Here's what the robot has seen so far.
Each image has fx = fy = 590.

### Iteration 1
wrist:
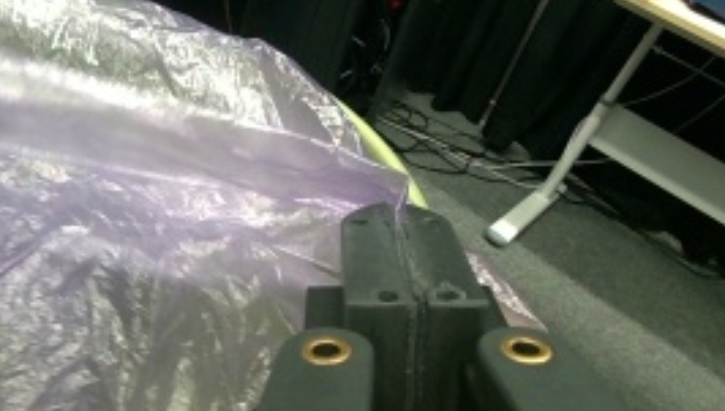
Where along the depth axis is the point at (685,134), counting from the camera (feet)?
About 5.7 feet.
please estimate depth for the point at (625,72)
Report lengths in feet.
Maybe 5.3 feet.
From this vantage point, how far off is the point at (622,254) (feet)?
Roughly 6.0 feet from the viewpoint.

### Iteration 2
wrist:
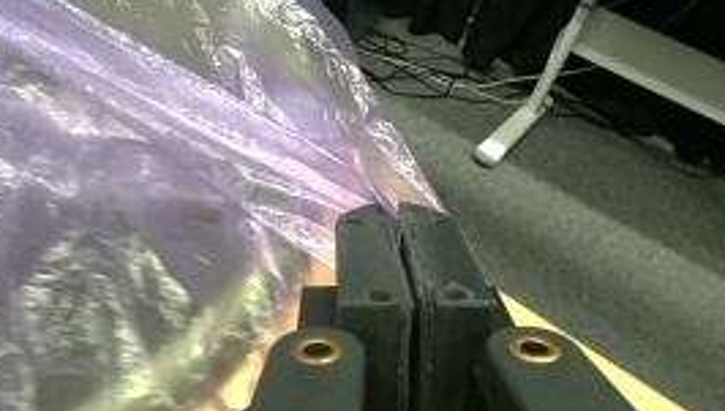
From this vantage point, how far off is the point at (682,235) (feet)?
It's about 5.3 feet away.
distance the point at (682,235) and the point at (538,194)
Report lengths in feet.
Close to 1.3 feet.
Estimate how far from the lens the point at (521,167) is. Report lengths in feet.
5.5 feet.

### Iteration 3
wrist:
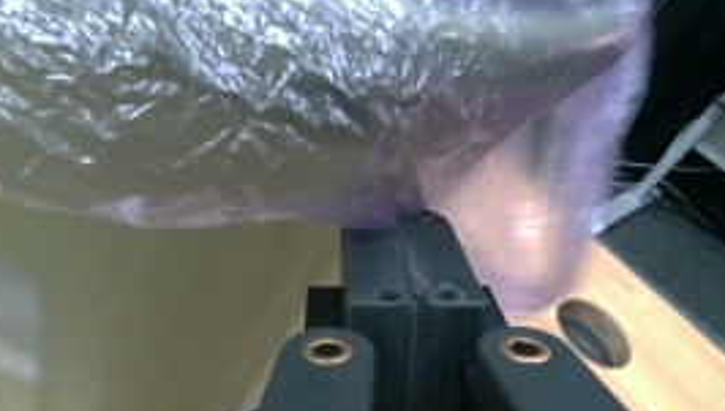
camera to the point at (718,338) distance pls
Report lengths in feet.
Approximately 4.9 feet.
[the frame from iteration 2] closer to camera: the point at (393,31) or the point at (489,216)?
The point at (489,216) is nearer.
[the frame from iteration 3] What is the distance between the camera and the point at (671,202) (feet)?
It's about 6.3 feet away.
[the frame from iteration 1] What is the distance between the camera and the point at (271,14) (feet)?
Its depth is about 5.0 feet.
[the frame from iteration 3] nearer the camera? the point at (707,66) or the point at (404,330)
It's the point at (404,330).
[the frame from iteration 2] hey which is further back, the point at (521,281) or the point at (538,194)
The point at (538,194), it's more distant.
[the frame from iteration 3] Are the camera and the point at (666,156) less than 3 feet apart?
no
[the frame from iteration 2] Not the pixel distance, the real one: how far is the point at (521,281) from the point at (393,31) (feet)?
Somewhere around 3.6 feet.
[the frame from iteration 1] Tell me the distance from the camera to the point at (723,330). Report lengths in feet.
Estimated at 5.6 feet.
